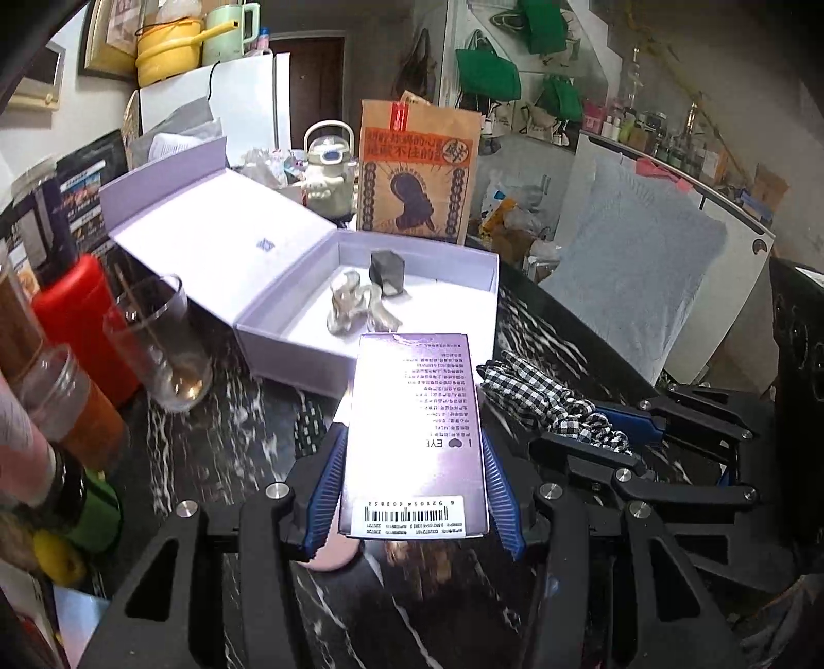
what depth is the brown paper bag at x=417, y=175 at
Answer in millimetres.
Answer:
Approximately 362 millimetres.
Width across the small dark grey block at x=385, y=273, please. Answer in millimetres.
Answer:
Approximately 43 millimetres.
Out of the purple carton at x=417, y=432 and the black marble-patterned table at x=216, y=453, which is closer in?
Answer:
The purple carton is the nearer one.
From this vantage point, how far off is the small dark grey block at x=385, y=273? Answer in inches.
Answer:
I'd say 14.3 inches.
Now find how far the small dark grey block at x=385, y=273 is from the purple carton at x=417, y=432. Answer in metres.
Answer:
About 0.279 metres apart.
